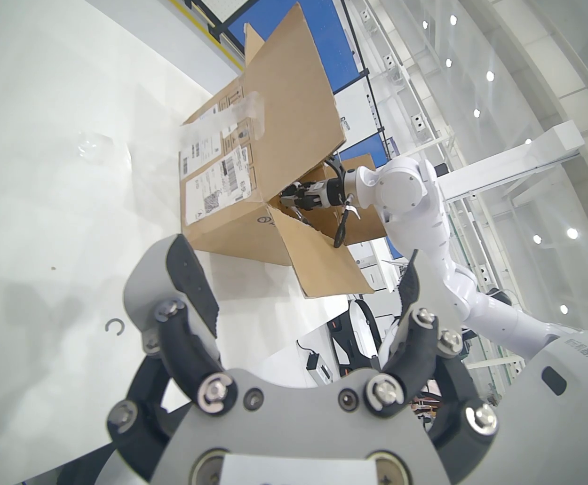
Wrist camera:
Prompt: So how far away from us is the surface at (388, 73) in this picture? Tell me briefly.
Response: About 4.97 m from the camera.

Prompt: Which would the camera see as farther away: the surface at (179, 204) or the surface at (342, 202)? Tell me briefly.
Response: It's the surface at (342, 202).

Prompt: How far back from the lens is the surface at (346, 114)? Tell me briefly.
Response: Its depth is about 3.43 m.

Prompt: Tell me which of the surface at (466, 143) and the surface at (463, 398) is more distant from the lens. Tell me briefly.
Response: The surface at (466, 143) is farther.

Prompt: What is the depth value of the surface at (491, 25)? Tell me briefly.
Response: It's about 3.58 m away.

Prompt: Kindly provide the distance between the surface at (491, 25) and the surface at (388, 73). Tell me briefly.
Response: I'd say 2.10 m.

